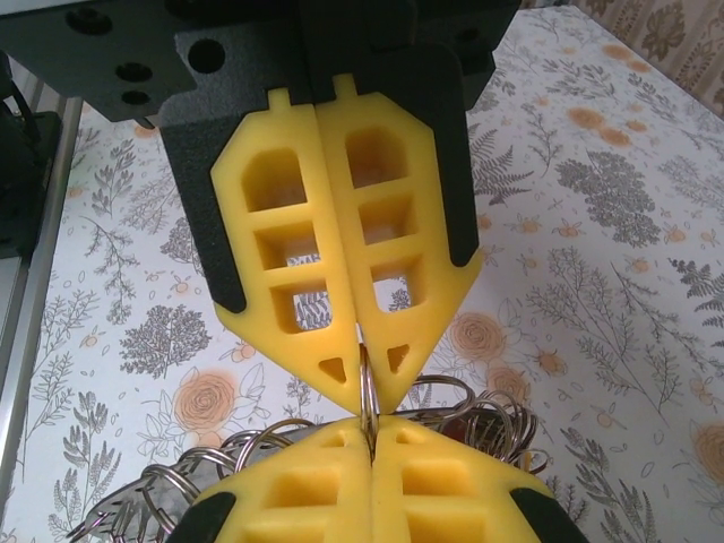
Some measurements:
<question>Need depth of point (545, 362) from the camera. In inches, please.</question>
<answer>12.3</answer>
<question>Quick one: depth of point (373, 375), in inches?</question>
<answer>3.6</answer>
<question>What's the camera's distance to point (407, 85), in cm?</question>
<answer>7.7</answer>
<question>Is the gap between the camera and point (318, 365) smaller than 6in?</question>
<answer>Yes.</answer>
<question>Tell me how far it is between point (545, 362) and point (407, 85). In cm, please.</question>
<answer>28.3</answer>
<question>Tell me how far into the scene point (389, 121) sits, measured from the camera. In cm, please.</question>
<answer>7.8</answer>
